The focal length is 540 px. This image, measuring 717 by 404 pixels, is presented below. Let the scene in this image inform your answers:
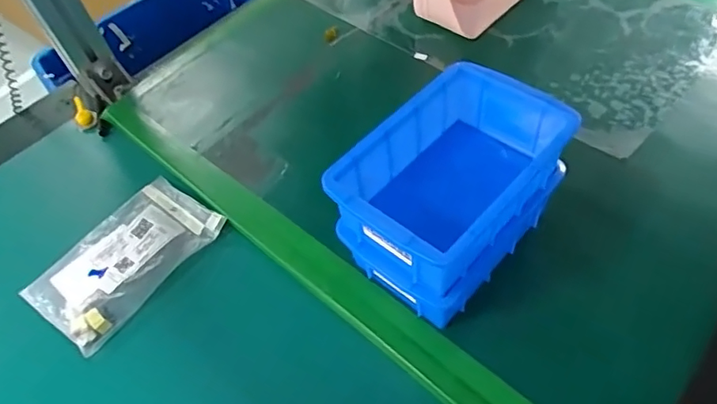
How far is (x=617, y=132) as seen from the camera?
17.79 inches

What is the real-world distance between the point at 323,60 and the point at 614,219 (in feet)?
0.998

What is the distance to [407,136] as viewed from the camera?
366 millimetres

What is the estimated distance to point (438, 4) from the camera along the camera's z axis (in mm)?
513

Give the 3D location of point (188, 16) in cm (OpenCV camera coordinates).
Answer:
(-31.4, -34.4, 100.2)

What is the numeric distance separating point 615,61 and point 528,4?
0.117 meters

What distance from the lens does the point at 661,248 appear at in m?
0.413

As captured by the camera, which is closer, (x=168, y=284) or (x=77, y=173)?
(x=168, y=284)

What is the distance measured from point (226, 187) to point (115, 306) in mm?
126

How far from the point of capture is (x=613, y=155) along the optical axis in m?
0.435

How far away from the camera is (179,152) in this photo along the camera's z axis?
1.595 ft

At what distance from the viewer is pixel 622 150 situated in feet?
1.436

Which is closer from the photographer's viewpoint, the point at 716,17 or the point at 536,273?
the point at 536,273

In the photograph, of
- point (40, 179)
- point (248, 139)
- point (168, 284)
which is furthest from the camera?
point (40, 179)

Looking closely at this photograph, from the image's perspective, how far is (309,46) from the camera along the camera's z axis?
549 millimetres

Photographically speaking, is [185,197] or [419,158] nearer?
[419,158]

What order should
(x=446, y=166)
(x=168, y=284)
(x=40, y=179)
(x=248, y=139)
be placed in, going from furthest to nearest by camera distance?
(x=40, y=179), (x=248, y=139), (x=168, y=284), (x=446, y=166)

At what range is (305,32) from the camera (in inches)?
22.26

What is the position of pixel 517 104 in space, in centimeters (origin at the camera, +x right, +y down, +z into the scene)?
(10.8, -6.6, 36.7)

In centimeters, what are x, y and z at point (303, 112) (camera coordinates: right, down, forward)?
(-5.2, -8.4, 50.9)

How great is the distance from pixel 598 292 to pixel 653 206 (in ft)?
0.288

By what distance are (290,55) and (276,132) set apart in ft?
0.311

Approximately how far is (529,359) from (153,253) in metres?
0.297
